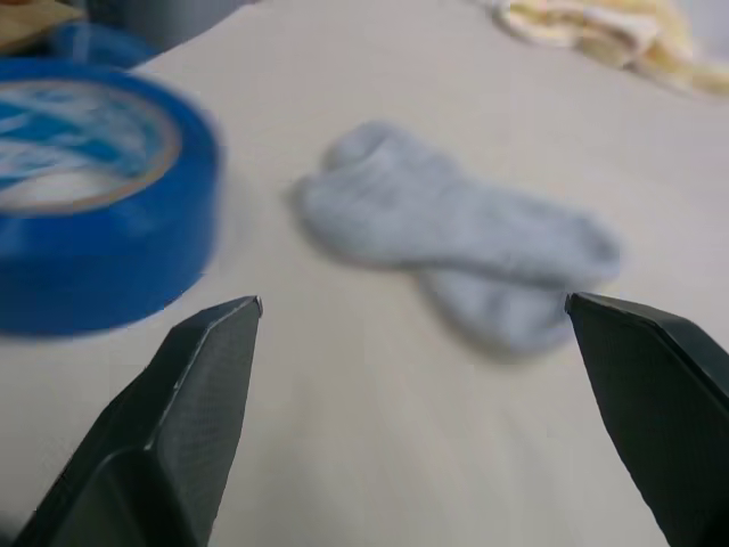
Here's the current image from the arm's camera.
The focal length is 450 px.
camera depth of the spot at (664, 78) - 0.65 m
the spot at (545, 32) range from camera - 0.62 m
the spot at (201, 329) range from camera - 0.07 m
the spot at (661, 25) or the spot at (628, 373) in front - the spot at (628, 373)
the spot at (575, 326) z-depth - 0.10 m
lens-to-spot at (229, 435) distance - 0.08 m
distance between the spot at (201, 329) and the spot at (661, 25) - 0.83 m
